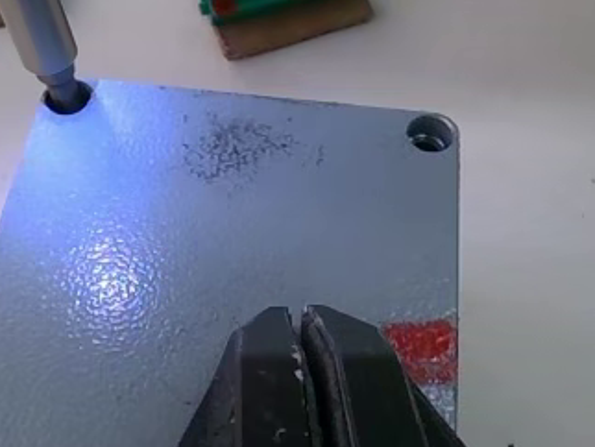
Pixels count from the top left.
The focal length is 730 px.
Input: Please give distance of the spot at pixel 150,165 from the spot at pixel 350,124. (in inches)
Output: 1.3 inches
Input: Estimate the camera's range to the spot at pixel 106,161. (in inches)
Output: 4.6 inches
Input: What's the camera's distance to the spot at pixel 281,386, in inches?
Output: 2.9 inches
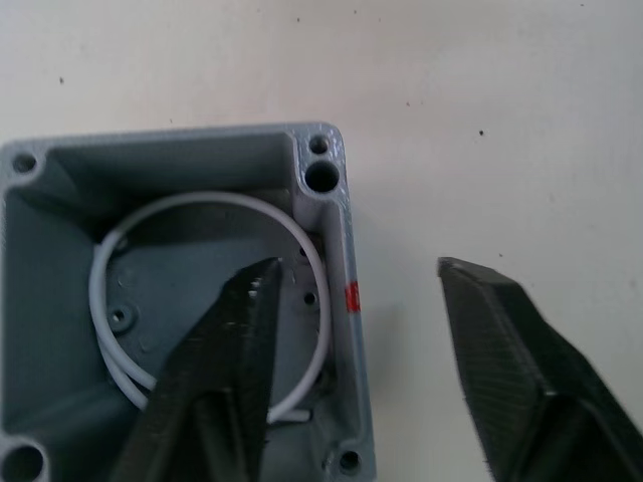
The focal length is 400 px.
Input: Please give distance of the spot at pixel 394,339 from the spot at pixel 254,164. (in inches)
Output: 2.3 inches
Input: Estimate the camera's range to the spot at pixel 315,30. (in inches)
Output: 5.3 inches
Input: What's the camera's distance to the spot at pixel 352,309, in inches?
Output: 3.0 inches
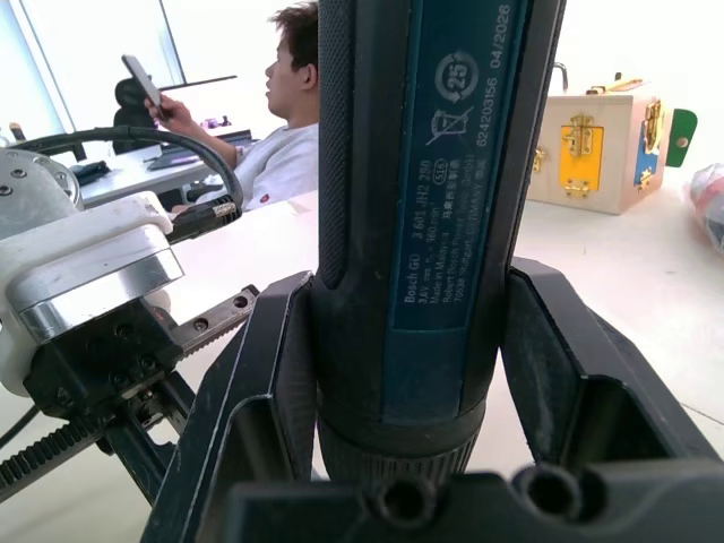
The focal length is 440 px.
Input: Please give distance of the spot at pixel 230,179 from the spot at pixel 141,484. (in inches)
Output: 4.0 inches
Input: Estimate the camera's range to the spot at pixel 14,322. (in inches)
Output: 4.6 inches
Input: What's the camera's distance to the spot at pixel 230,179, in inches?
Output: 6.1 inches
